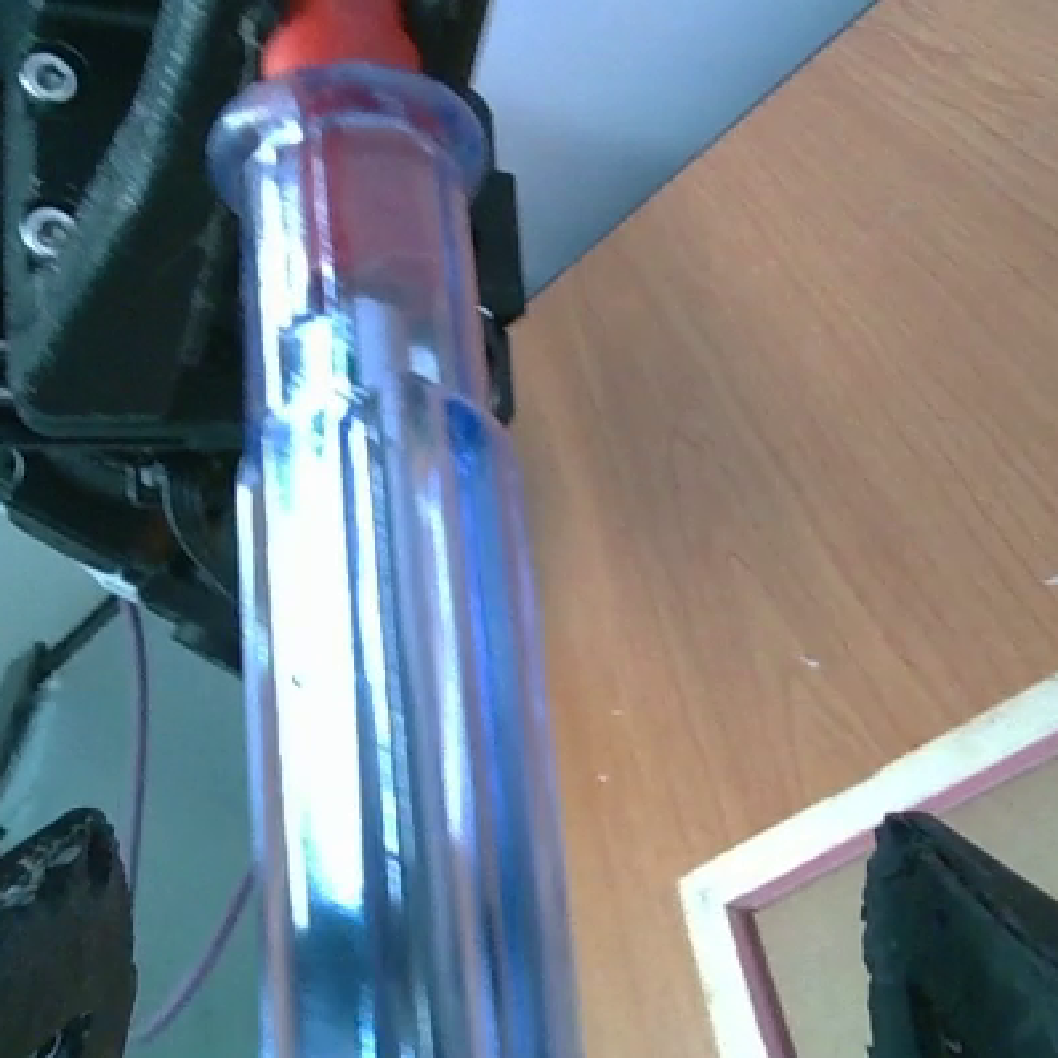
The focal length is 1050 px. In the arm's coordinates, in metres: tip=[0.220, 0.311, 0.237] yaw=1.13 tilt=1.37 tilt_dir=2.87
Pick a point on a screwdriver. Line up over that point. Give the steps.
Screwdriver: pixel (418, 979)
Going straight down, the gripper lands at: (496, 849)
Error right in the picture ≈ 0.008 m, after correcting for the viewing angle (in raw pixels, the point is left of the landing spot)
Error up in the picture ≈ -0.019 m
Picture right, in the arm's axes = (cos(yaw), sin(yaw)) = (cos(1.13), sin(1.13)) = (0.427, 0.904)
Picture up, in the arm's axes = (-sin(yaw), cos(yaw)) = (-0.904, 0.427)
Move = error right · picture right + error up · picture up = 0.008 · (0.427, 0.904) + (-0.019) · (-0.904, 0.427) = (0.021, -0.001) m
Target = tip + move = (0.220, 0.311) + (0.021, -0.001) = (0.241, 0.310) m
Length of the move = √(0.021² + (-0.001)²) = 0.021 m
Lined up already (within 0.02 m)? 0.021 ≥ 0.02, so no
